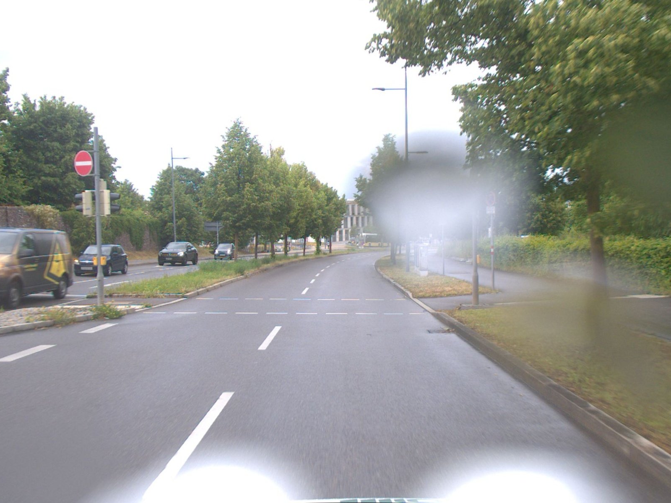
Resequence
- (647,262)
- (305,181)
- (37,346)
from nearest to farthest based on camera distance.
1. (37,346)
2. (647,262)
3. (305,181)

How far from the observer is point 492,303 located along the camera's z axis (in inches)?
669

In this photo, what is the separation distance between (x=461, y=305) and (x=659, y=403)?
31.2ft

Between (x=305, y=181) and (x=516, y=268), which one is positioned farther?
(x=305, y=181)

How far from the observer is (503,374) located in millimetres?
8363

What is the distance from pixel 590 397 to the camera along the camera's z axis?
6.48m

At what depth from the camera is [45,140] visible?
2156 inches

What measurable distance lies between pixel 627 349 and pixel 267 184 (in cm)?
3682

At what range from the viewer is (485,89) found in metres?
8.86

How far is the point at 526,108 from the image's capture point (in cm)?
738

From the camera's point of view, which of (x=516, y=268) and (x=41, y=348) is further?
(x=516, y=268)

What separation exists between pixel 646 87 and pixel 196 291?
16403 mm

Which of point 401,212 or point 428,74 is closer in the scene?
point 428,74

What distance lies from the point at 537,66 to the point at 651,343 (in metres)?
4.68

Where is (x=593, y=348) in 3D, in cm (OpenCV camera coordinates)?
(344, 124, 893)

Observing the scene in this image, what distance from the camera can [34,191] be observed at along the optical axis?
172 feet

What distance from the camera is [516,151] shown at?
852 cm

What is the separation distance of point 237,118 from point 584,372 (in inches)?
1299

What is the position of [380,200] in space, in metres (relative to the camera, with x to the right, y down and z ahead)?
(2.89, -3.12, 43.75)

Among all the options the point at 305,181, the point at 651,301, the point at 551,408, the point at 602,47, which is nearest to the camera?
the point at 602,47

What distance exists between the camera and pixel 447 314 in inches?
569

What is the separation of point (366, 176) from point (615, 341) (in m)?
38.5

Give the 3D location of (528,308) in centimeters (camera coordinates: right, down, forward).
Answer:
(439, 124, 1525)
